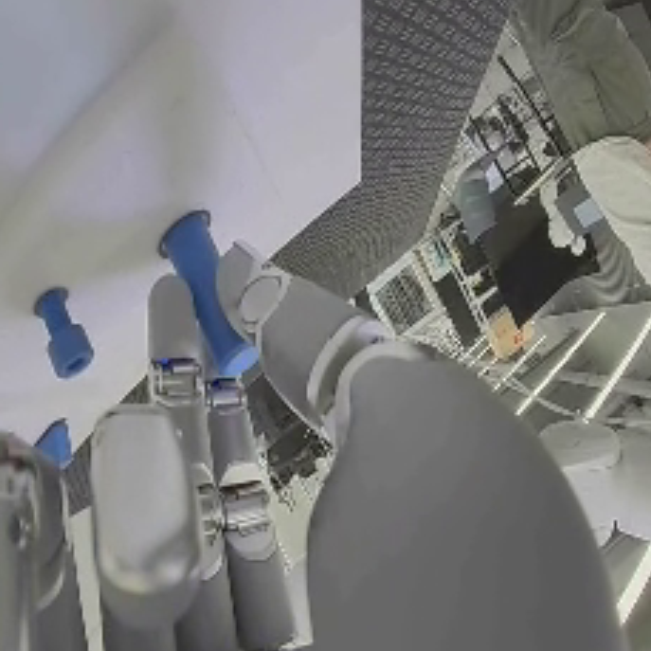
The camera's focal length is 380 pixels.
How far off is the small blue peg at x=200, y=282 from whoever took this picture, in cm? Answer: 12.0 cm
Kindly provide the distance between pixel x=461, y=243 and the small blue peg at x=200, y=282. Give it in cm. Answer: 360.0 cm
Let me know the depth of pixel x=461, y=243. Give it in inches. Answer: 134.9 in
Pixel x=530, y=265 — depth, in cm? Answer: 330.1 cm
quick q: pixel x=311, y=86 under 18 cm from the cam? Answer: Yep
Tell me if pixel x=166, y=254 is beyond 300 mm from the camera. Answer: Nope
